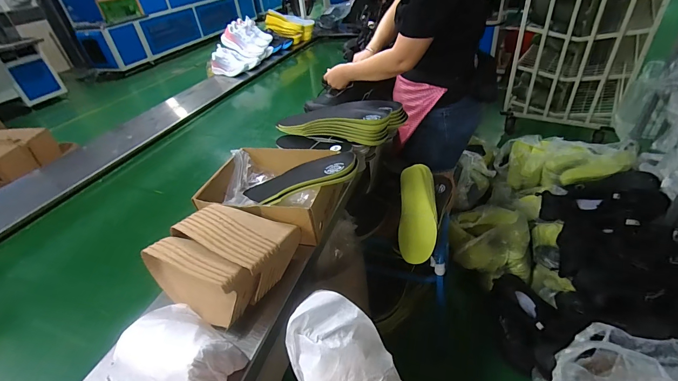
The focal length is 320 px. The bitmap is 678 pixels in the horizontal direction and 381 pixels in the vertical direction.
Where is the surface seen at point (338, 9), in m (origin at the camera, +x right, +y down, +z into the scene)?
(-0.005, -1.169, 2.087)

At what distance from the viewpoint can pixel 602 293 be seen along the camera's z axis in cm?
94.0

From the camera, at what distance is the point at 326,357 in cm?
28.4

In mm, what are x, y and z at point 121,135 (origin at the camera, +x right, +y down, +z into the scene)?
(-794, -200, 1182)

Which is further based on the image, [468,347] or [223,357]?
[468,347]

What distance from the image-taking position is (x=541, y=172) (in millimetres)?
1476

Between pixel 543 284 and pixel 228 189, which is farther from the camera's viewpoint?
pixel 543 284

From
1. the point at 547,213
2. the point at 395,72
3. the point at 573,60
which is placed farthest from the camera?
the point at 573,60

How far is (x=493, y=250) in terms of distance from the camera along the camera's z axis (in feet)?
4.279

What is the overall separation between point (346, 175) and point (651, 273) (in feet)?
3.214

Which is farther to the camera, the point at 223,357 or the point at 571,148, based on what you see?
the point at 571,148

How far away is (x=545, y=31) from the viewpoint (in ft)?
5.819

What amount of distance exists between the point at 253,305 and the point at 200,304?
0.096m

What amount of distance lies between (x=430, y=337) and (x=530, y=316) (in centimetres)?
33.5

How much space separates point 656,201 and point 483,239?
58.8cm

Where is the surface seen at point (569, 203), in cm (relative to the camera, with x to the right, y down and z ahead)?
(90.2, 5.0, 126.8)

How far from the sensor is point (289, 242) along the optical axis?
57.4cm

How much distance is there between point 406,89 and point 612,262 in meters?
0.807

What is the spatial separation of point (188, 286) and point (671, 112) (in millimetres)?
1481

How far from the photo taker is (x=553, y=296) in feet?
3.647

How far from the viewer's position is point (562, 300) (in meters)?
1.069

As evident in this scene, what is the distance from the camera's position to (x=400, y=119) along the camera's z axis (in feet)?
2.941

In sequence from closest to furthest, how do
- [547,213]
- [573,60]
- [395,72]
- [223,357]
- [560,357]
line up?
[223,357], [560,357], [395,72], [547,213], [573,60]
